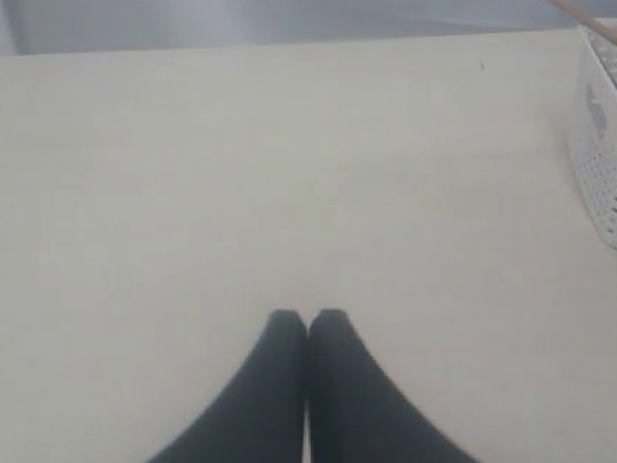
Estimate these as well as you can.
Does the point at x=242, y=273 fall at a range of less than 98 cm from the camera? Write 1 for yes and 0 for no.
1
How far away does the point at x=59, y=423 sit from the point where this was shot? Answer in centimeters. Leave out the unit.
32.8
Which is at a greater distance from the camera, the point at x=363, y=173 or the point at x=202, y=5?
point at x=202, y=5
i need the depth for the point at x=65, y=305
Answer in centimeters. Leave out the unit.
38.8
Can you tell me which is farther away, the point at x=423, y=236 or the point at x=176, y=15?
point at x=176, y=15
